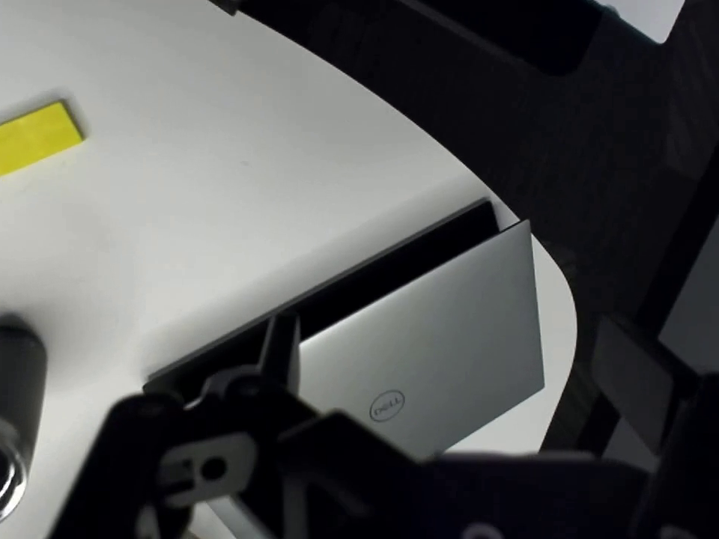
In this image, the depth of the laptop lid at pixel 434,352 is roughly 55 centimeters.
The depth of point 241,453 is 11 centimeters.
The distance of the laptop lid at pixel 434,352 from point 620,453 is about 168 centimeters.
Checking point 252,36 against point 269,340, the farther from the camera turns out to be point 252,36.
Point 511,192 is at a depth of 161 centimeters.
The camera sees point 620,453 at a depth of 191 centimeters.
The nearer to the camera, of point 692,325 and point 279,442, is point 279,442.
Straight-line distance, point 252,36 to point 241,453: 34 centimeters.
